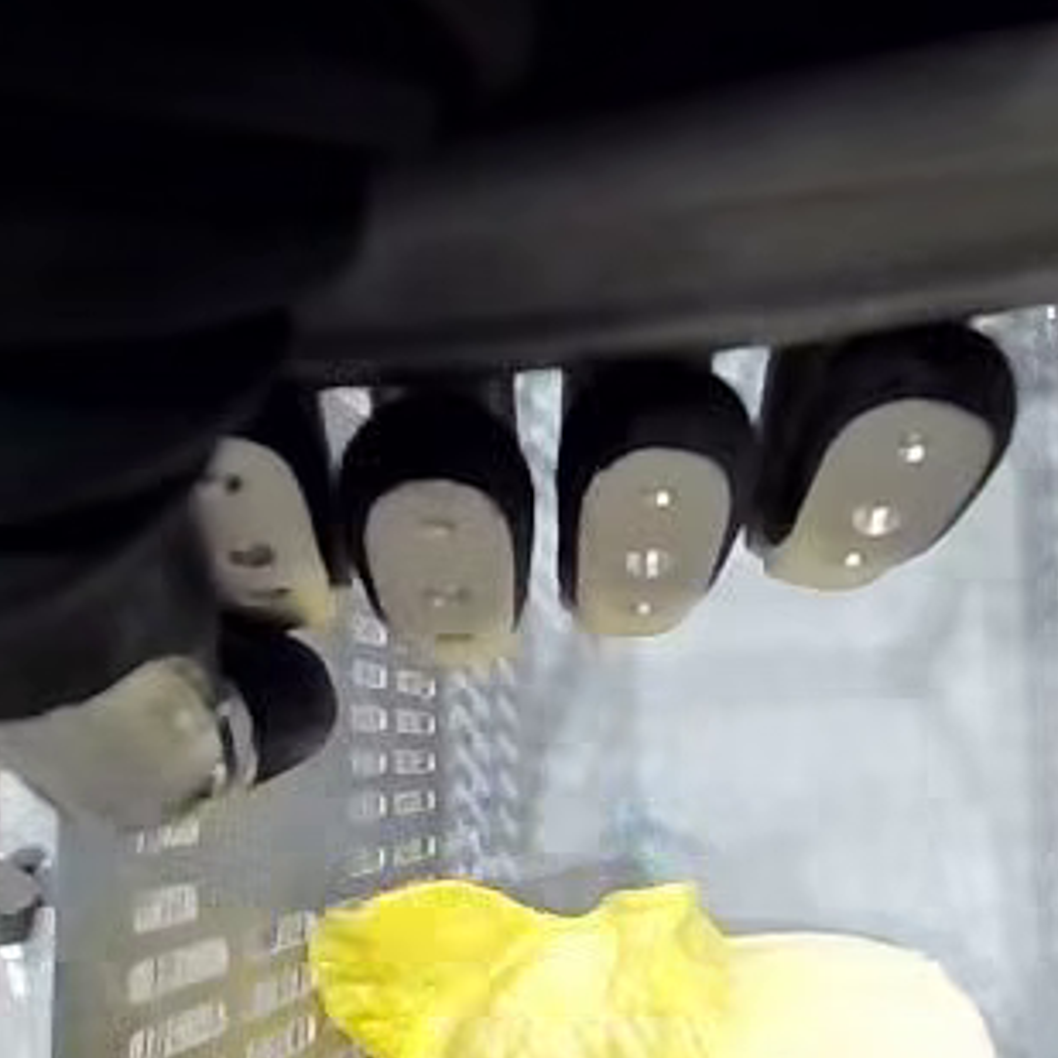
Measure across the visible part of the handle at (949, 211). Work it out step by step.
Physical size ≈ 1.5 cm
Edges: (931, 61), (962, 309)
Size in pixels = √((962 − 931)² + (309 − 61)²) = 250 px
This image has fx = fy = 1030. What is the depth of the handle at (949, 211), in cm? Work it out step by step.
Distance = focal length × physical size / size in pixels = 1030 × 1.5 / 250 = 6.2 cm
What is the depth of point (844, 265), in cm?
6.4
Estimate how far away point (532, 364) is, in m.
0.076
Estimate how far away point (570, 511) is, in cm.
9.3
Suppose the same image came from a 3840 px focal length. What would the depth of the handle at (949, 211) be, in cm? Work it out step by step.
Distance = focal length × physical size / size in pixels = 3840 × 1.5 / 250 = 23.0 cm
